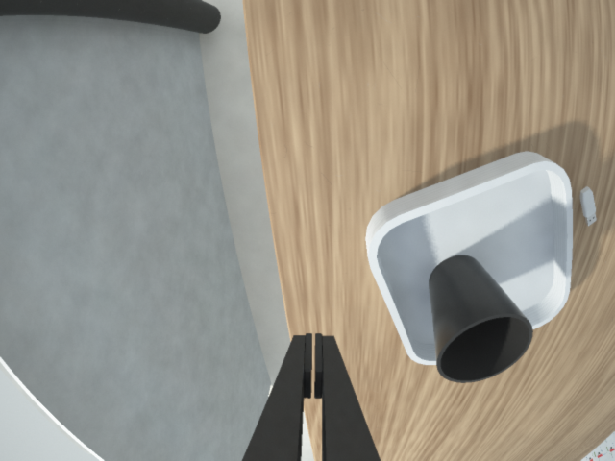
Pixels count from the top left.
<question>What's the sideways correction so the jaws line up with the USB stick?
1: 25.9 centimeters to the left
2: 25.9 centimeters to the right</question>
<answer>2: 25.9 centimeters to the right</answer>
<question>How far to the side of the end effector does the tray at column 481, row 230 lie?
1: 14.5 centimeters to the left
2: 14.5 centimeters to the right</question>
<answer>2: 14.5 centimeters to the right</answer>
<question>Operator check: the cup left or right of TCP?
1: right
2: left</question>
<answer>1: right</answer>
